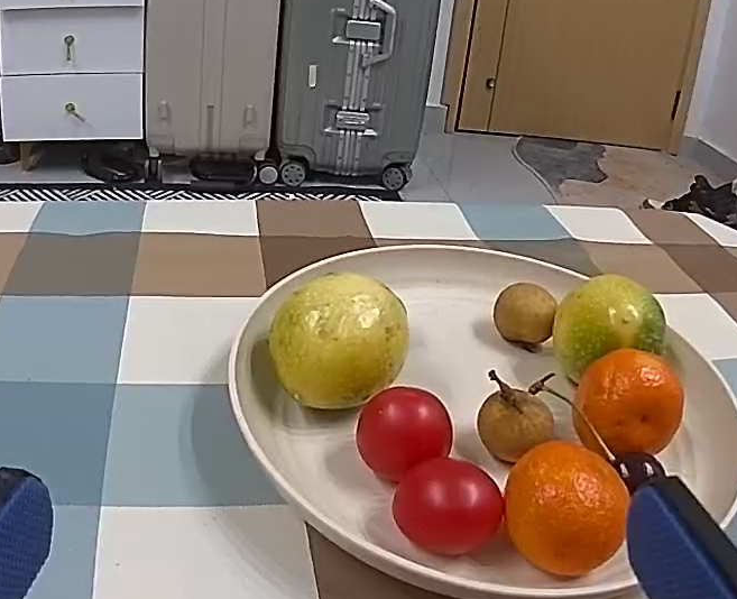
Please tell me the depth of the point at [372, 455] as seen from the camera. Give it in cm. 21.5
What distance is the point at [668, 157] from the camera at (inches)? 90.0
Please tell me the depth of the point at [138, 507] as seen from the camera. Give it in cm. 20.5
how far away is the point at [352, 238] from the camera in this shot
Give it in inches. 15.2
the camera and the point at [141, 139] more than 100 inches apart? No.
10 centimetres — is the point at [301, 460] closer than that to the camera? No.
